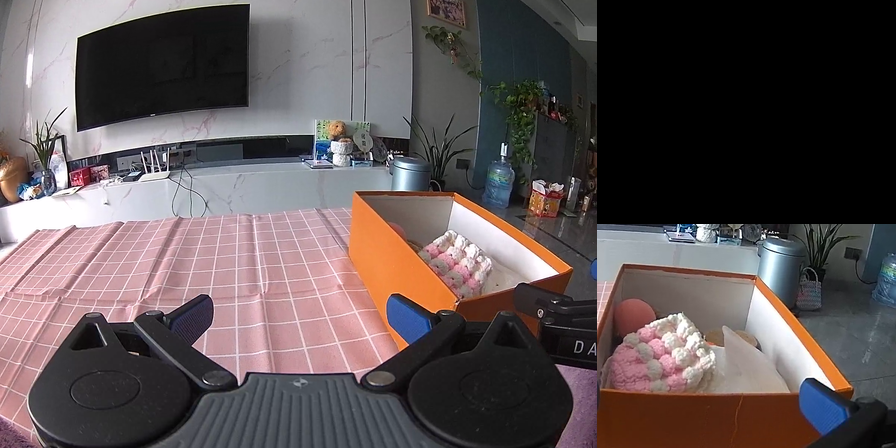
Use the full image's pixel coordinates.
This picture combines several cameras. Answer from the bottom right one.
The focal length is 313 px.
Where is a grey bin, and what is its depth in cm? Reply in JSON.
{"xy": [780, 266], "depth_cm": 157.0}
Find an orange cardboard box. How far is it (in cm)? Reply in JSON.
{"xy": [697, 420], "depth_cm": 21.4}
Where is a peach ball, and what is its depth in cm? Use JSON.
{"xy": [635, 317], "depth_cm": 37.3}
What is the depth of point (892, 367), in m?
1.269
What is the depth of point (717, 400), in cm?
20.9
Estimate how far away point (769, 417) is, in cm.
22.1
